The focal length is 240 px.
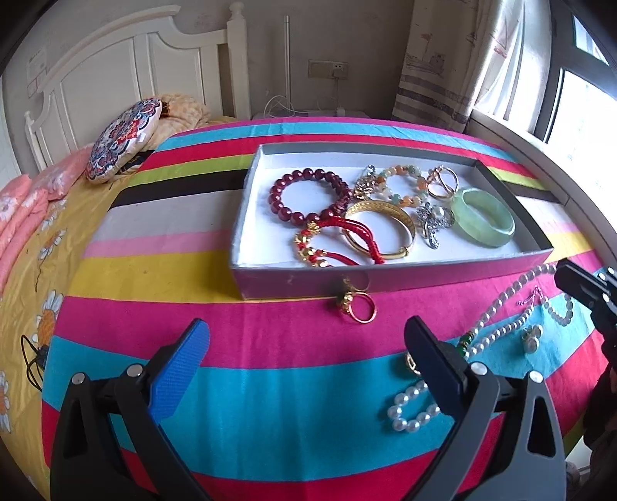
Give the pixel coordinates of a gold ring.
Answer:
(356, 306)

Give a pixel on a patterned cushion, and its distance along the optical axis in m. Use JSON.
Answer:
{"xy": [123, 139], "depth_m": 0.508}

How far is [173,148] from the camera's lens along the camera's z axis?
13.12 inches

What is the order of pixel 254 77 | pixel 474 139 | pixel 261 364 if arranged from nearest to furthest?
pixel 261 364, pixel 474 139, pixel 254 77

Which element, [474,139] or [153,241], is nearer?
[153,241]

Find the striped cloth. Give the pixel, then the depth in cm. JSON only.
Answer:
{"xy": [269, 365], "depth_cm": 12.2}

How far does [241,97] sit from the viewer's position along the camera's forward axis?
841mm

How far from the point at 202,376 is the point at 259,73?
1.105 meters

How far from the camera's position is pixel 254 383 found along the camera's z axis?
0.375 feet

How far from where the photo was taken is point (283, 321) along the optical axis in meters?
0.141

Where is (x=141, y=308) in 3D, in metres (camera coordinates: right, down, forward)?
(-0.122, 0.040, 0.140)

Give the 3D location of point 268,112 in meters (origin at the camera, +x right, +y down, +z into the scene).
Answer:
(-0.170, -0.609, 0.887)

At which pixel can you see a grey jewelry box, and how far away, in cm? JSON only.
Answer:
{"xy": [385, 279], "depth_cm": 14.0}

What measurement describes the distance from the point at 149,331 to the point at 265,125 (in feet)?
1.227

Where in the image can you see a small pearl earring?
(531, 339)

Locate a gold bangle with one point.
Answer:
(380, 227)

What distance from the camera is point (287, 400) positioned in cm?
10.8

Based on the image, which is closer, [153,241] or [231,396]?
[231,396]

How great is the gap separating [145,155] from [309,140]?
655 millimetres

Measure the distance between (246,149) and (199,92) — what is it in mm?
838

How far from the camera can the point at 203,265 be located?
0.553 feet

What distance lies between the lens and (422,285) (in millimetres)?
152

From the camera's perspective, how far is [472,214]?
7.12 inches
